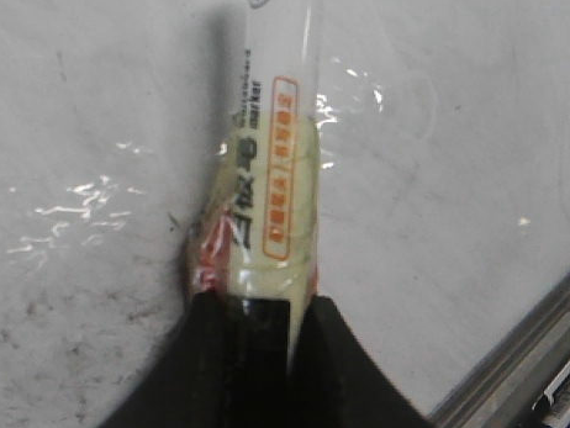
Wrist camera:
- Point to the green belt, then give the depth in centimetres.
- Green belt not found
